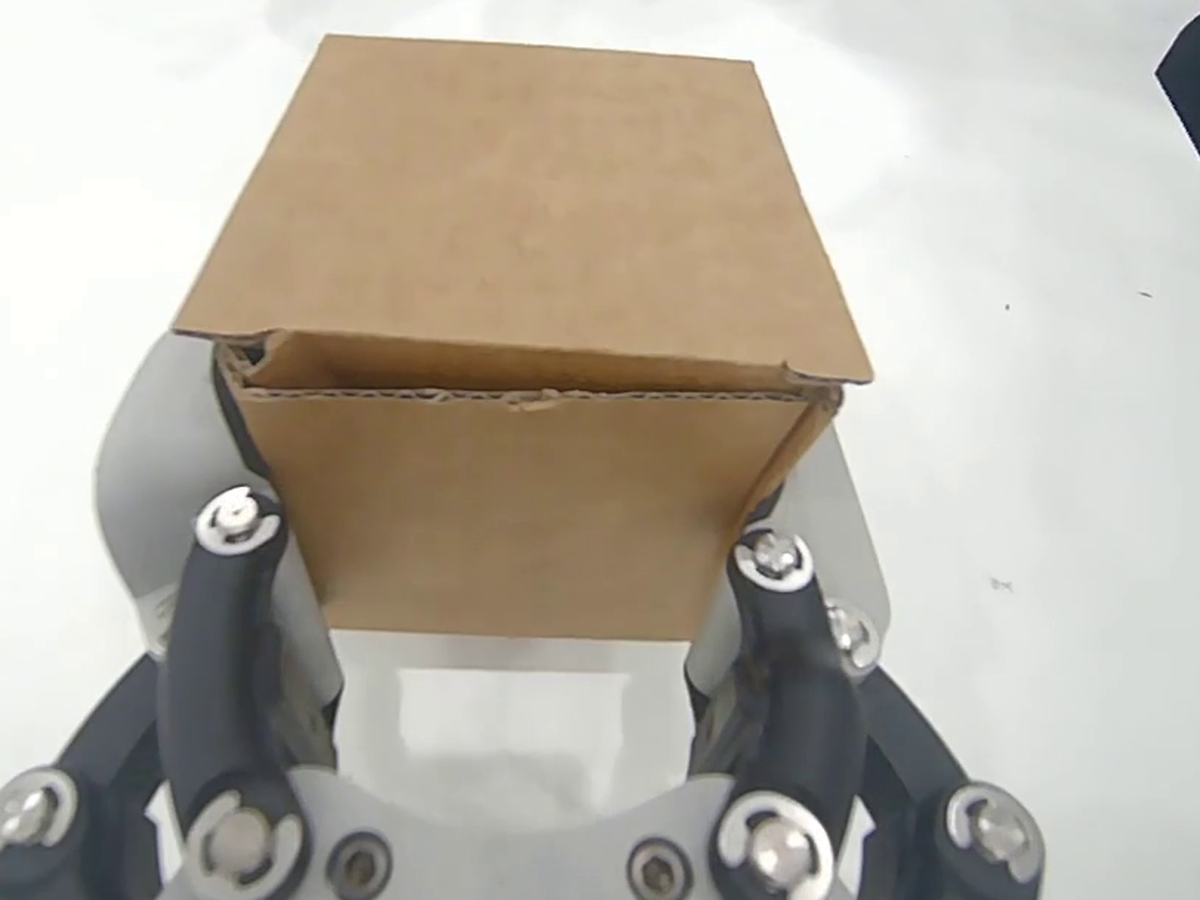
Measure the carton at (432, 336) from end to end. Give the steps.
True span ≈ 8.6 cm
Edge pixels: (172, 324), (869, 358)
Span in the image = √((869 − 172)² + (358 − 324)²) = 698 px
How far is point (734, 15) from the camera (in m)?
0.290
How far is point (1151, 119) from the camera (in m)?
0.270
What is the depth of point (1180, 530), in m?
0.187
